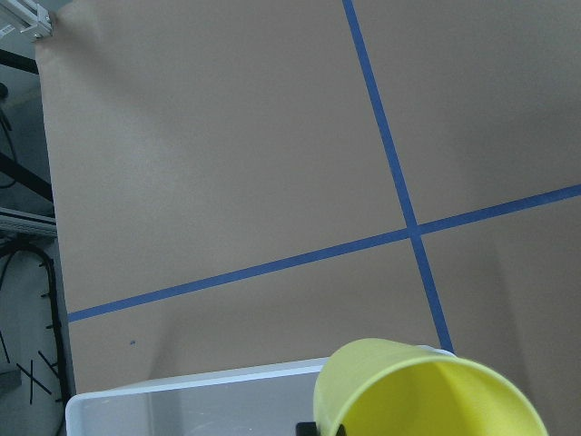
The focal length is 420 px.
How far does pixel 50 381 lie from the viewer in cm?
129.2

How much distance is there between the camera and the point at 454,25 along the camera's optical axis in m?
0.430

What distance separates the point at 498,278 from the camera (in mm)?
386

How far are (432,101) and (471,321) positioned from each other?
0.711ft

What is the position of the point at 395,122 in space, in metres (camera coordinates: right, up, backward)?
(0.107, 0.100, -0.430)

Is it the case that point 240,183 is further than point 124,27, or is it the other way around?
point 124,27

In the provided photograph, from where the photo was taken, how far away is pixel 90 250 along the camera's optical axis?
493mm

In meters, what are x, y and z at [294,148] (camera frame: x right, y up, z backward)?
(0.004, 0.076, -0.451)

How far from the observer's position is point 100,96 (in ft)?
1.712

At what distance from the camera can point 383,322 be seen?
404mm

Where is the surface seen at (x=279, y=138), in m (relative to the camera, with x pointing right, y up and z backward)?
(-0.012, 0.088, -0.457)

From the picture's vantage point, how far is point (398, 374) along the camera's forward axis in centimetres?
23.2

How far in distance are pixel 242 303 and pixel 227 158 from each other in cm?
16.0

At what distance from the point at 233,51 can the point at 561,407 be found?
0.480 meters

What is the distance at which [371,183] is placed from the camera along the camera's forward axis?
0.426m

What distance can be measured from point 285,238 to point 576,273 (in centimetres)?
26.9

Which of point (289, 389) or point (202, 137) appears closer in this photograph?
point (289, 389)

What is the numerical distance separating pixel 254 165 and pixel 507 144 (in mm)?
253

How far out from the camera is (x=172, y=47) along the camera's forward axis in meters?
0.506

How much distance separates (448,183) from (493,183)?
1.60 inches

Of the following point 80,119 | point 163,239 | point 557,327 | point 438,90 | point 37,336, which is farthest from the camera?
point 37,336

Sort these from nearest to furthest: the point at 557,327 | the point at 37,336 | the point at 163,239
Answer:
the point at 557,327
the point at 163,239
the point at 37,336

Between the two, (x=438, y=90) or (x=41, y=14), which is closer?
(x=438, y=90)
